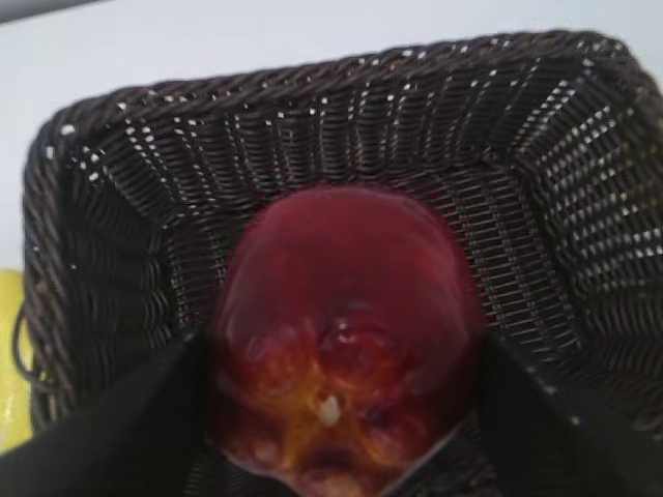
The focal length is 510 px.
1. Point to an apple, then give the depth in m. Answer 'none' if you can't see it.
348,310, 0.103 m
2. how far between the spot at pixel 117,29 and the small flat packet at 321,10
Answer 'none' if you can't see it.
none
